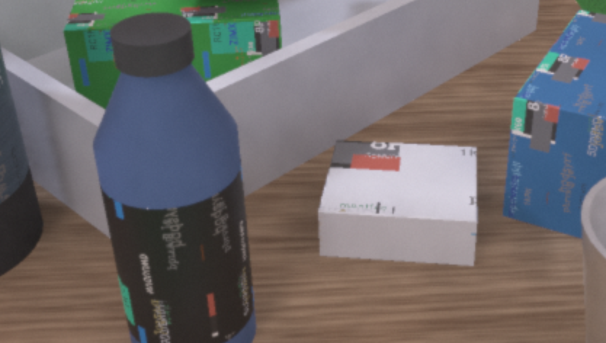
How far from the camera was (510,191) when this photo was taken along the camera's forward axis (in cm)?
46.3

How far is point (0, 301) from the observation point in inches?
17.31

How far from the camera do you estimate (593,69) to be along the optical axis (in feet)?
1.489

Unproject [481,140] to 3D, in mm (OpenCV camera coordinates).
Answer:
(114, -20, 541)

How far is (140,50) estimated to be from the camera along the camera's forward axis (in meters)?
0.316

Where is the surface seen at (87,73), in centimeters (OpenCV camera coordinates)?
(-13.3, -6.1, 54.0)

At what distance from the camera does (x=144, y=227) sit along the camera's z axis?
34.5 centimetres

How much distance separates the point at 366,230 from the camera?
1.443 ft

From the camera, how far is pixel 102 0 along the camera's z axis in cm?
55.7

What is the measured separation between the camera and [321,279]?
0.440 meters

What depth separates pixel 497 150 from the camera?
531 mm

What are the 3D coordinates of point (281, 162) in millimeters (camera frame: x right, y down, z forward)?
(-13, -6, 513)
